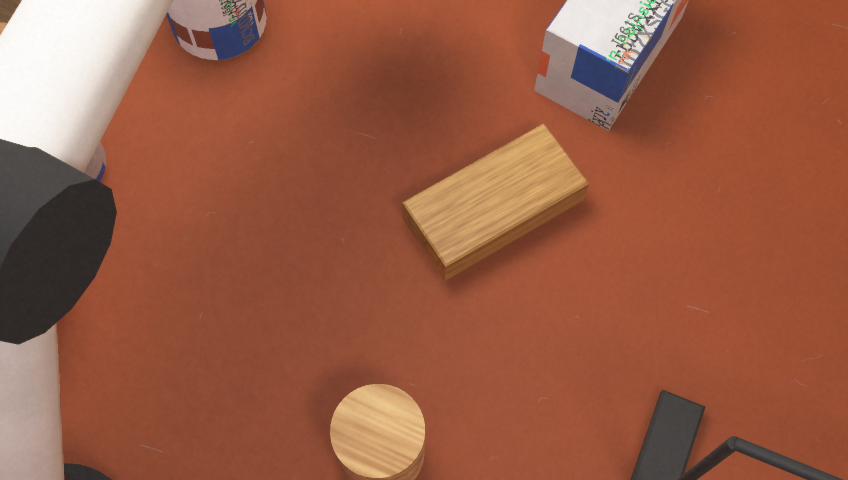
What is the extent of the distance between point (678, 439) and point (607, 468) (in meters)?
0.050

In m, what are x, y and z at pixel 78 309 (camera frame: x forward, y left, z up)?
(0.739, 0.242, -0.049)

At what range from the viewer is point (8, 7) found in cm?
172.2

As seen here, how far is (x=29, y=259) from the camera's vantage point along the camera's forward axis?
1.270ft

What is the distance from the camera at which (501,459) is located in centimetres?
70.0

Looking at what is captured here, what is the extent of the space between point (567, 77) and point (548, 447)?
0.265 metres

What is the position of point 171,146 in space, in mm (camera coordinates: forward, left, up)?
(790, 189, 70)

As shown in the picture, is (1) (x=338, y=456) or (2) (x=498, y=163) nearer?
(1) (x=338, y=456)

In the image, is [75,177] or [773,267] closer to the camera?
[75,177]

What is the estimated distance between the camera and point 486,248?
0.738 meters

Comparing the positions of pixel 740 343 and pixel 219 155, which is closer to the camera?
pixel 740 343

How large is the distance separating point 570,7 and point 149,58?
0.326 meters

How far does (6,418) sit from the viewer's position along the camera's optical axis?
18.41 inches

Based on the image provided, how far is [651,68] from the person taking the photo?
0.818m

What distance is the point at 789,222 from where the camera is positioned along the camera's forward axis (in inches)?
30.25

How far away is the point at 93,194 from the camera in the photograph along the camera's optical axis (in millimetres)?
407

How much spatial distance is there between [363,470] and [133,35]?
0.993 feet
